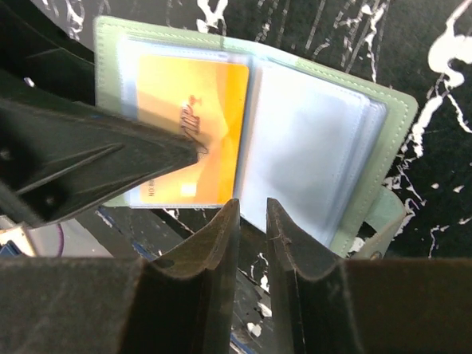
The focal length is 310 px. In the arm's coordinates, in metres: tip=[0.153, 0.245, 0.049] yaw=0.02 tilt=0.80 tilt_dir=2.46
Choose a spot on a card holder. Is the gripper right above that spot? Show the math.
Card holder: pixel (319, 143)
Going straight down, the gripper lands at: (287, 185)
Offset right in the picture ≈ 0.017 m
Offset up in the picture ≈ 0.028 m
Picture right, in the arm's axes = (cos(yaw), sin(yaw)) = (cos(0.02), sin(0.02)) = (1.000, 0.020)
Picture up, in the arm's axes = (-sin(yaw), cos(yaw)) = (-0.020, 1.000)
Move = offset right * picture right + offset up * picture up = 0.017 * (1.000, 0.020) + 0.028 * (-0.020, 1.000) = (0.016, 0.028) m
Goal = tip + move = (0.153, 0.245) + (0.016, 0.028) = (0.169, 0.273) m
Length of the move = sqrt(0.016^2 + 0.028^2) = 0.032 m
Lined up (within 0.02 m)? 0.032 >= 0.02, so no
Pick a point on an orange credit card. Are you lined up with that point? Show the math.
Orange credit card: pixel (191, 127)
Going straight down, the gripper lands at: (287, 185)
Offset right in the picture ≈ -0.042 m
Offset up in the picture ≈ 0.032 m
Picture right, in the arm's axes = (cos(yaw), sin(yaw)) = (cos(0.02), sin(0.02)) = (1.000, 0.020)
Picture up, in the arm's axes = (-sin(yaw), cos(yaw)) = (-0.020, 1.000)
Move = offset right * picture right + offset up * picture up = -0.042 * (1.000, 0.020) + 0.032 * (-0.020, 1.000) = (-0.043, 0.031) m
Goal = tip + move = (0.153, 0.245) + (-0.043, 0.031) = (0.110, 0.276) m
Length of the move = sqrt((-0.043)^2 + 0.031^2) = 0.053 m
Lined up (within 0.02 m)? 0.053 >= 0.02, so no
